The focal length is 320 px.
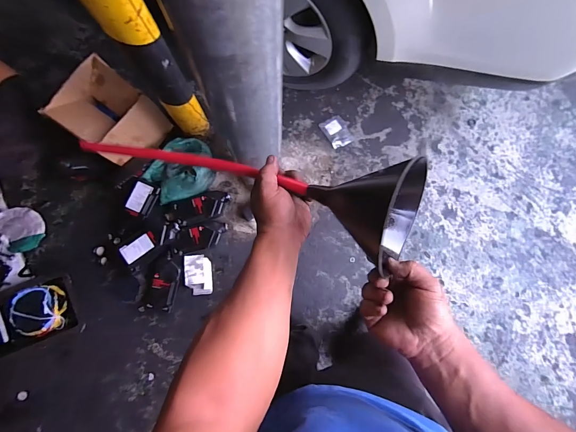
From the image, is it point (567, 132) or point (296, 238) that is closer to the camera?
point (296, 238)

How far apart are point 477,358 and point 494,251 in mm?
1180

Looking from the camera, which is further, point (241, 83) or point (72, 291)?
point (72, 291)

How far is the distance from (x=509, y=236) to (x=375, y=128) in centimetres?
73.1

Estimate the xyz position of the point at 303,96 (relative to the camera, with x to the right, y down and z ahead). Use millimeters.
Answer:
(68, -539, 1424)

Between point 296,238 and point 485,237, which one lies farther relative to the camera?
point 485,237

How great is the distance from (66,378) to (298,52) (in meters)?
1.545

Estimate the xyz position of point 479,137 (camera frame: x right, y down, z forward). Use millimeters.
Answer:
(847, -347, 1398)

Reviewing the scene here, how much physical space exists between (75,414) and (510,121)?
7.141ft

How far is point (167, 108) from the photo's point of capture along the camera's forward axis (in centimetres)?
108.9

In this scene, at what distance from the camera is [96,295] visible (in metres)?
1.276

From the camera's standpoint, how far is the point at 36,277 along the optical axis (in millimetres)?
1248

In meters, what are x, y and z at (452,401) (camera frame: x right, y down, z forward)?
(0.178, 0.201, 0.342)

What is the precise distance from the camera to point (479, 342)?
1275mm

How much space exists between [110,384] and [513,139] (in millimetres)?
1973

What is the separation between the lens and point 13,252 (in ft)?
4.143

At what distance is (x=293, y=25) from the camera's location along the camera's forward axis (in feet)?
3.449

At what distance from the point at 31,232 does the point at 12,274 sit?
172 mm

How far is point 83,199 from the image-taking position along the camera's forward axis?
1.316 meters

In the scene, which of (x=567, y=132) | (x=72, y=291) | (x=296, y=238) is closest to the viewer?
(x=296, y=238)

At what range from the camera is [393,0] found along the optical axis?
0.768 metres

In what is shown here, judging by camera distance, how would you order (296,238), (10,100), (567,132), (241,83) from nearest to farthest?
(296,238) → (241,83) → (10,100) → (567,132)

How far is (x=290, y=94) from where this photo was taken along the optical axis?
4.685ft
